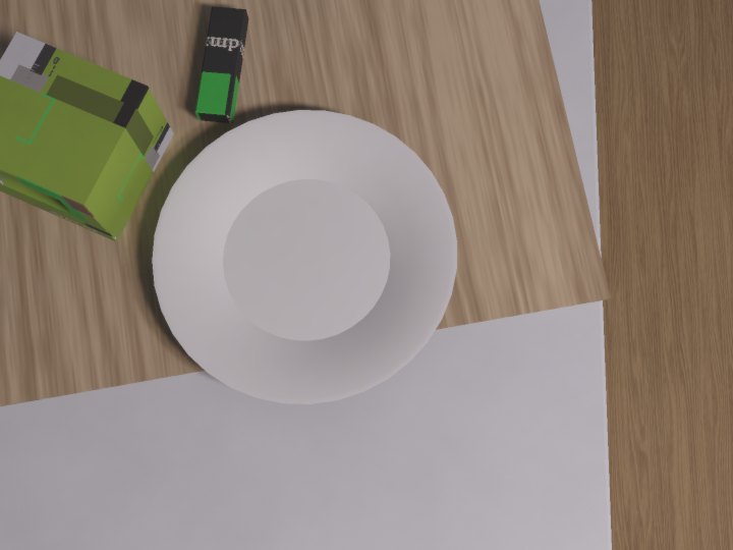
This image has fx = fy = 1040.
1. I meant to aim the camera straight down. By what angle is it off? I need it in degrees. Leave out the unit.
15
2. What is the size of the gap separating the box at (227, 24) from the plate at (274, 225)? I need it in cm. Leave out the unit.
1.1
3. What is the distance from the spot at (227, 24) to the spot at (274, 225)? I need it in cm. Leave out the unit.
11.5
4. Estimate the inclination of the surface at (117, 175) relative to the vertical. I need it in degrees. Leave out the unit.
0
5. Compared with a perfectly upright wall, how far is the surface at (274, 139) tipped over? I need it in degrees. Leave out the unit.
71
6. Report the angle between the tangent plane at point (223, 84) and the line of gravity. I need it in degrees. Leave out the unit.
90
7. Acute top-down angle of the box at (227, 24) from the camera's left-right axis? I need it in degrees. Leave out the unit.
84
